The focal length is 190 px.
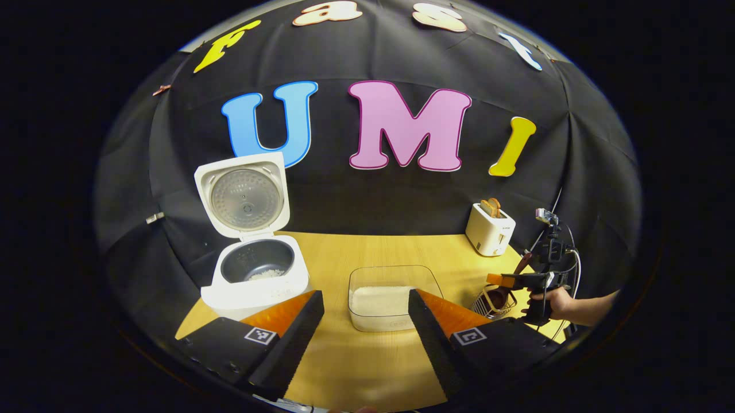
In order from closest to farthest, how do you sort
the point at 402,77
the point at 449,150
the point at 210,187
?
the point at 210,187 < the point at 402,77 < the point at 449,150

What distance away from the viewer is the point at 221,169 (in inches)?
12.88

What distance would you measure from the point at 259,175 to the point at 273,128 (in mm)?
192

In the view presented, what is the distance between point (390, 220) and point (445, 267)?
0.944 feet

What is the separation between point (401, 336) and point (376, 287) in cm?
17.0

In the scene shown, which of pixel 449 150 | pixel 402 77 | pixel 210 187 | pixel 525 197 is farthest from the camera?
pixel 525 197

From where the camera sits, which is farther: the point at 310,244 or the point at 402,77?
the point at 310,244

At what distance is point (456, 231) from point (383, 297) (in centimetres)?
49.3

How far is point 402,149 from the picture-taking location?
0.508 m

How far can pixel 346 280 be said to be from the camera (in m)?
0.531

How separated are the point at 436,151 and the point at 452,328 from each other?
1.781 feet

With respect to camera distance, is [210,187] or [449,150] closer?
[210,187]

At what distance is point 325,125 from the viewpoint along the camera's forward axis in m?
0.464

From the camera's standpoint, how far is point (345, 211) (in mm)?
680

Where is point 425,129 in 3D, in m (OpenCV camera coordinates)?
(0.168, -0.268, 0.462)

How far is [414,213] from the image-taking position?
26.47 inches

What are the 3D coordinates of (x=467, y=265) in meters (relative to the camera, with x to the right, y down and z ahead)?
(0.373, 0.227, 0.583)

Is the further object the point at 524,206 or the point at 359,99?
the point at 524,206

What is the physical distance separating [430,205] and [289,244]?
0.499 meters

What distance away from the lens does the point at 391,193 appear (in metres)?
0.616

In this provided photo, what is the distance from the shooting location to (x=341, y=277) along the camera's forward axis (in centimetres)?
54.4

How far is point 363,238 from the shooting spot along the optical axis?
2.491 ft

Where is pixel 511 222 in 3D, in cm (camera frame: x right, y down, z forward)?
(52.8, 4.8, 51.9)
